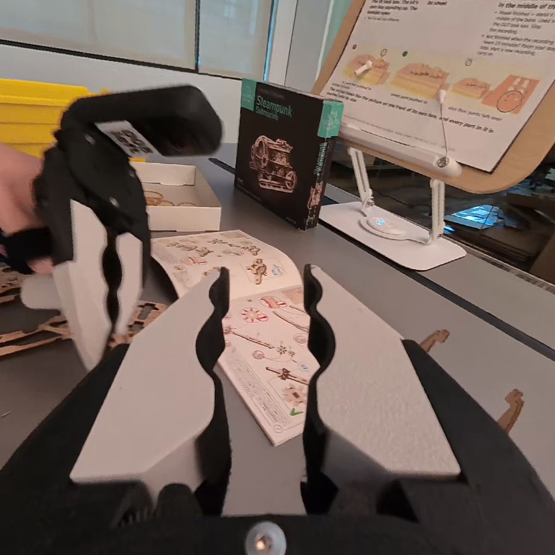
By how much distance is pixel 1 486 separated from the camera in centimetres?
5.8

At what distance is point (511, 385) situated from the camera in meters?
0.31

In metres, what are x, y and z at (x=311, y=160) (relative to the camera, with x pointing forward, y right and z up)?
(0.484, 0.045, 0.154)

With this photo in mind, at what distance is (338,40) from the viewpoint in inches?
21.46

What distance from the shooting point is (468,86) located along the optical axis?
0.41 m

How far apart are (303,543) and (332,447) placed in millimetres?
22

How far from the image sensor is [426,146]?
0.43 meters

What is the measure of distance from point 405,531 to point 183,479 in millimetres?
41

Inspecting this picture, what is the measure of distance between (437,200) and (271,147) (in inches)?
9.78

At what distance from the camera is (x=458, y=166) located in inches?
15.84

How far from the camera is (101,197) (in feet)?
0.76

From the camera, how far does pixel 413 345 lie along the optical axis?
0.09 meters

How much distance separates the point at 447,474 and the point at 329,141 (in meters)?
0.47

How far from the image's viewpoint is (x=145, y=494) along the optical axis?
6.0 cm

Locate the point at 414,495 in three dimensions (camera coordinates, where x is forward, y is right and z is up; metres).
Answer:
(0.058, 0.023, -0.037)

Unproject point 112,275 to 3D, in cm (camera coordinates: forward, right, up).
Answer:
(23.8, -11.3, 0.0)
